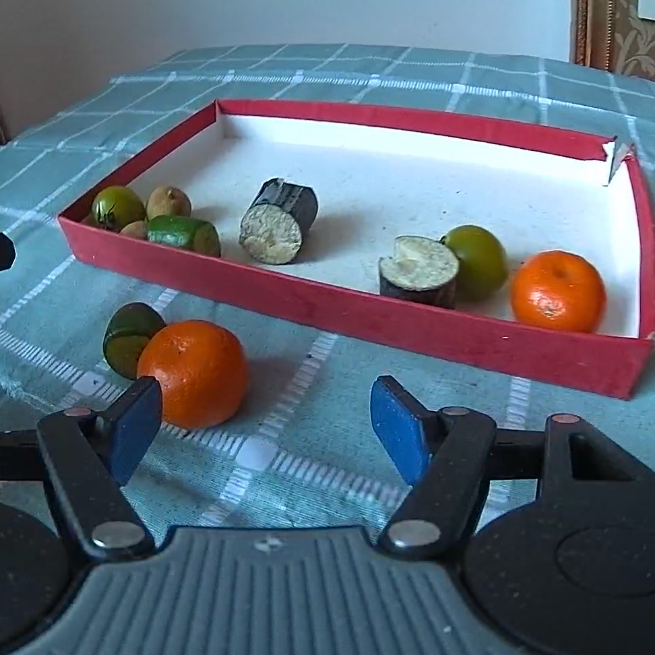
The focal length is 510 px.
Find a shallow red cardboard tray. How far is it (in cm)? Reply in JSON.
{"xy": [592, 362], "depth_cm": 16.5}
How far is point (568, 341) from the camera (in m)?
0.164
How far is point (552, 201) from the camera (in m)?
0.284
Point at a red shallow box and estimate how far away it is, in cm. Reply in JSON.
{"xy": [386, 170], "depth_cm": 33.7}
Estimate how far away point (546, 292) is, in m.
0.186
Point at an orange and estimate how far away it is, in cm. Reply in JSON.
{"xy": [195, 359], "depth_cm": 18.4}
